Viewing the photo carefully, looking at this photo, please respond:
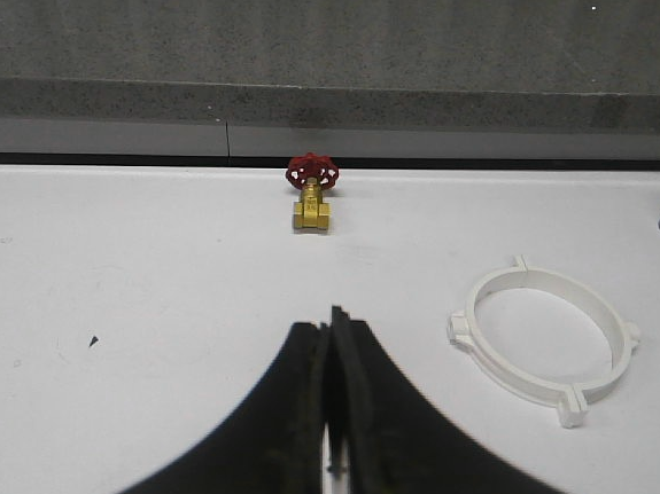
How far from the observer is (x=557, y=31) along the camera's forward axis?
58.4 centimetres

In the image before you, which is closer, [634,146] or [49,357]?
[49,357]

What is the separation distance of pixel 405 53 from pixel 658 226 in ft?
1.006

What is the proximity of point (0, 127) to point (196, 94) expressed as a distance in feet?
0.673

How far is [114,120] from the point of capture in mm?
559

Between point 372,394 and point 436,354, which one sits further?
point 436,354

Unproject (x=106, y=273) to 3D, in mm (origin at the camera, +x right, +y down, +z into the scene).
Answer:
(-188, 22, 475)

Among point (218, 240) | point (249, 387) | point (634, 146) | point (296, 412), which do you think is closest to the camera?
point (296, 412)

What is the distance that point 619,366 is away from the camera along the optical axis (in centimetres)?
41.4

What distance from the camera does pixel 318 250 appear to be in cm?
50.9

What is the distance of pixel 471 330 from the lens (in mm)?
427

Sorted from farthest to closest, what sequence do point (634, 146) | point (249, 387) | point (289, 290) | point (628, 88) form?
point (634, 146) > point (628, 88) > point (289, 290) > point (249, 387)

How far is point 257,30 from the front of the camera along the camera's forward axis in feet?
1.823

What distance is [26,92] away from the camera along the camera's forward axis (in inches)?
20.89

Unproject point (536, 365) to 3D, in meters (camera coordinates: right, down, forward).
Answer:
(0.155, 0.088, 0.428)

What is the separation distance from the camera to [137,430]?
1.222 ft

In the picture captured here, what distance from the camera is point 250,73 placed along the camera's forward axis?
1.811 ft

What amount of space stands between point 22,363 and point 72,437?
0.077 metres

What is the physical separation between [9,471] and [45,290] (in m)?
0.154

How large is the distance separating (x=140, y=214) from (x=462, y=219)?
30.9cm

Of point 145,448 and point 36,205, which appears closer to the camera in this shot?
point 145,448

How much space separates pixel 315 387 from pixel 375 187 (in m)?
0.501

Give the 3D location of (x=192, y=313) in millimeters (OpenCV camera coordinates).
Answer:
(-109, 53, 447)
